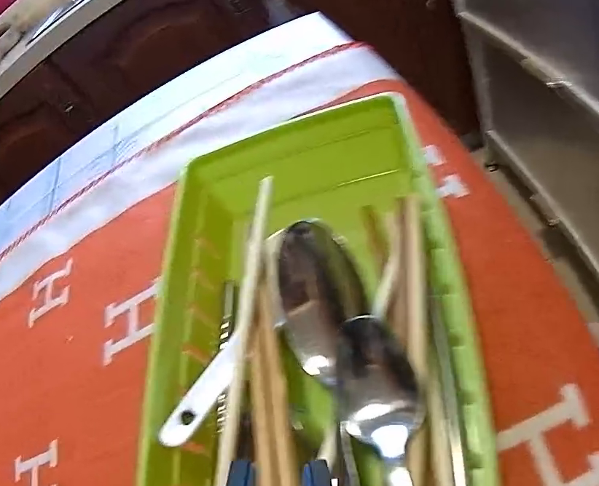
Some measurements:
Going by depth from the camera, is the point at (492, 387) the nearer one relative to the point at (151, 191)? True or false?
true
Find the depth of the point at (387, 293). Measure in cm.
about 17.8 centimetres
What's the depth to the point at (30, 26), in cm?
about 101.6 centimetres
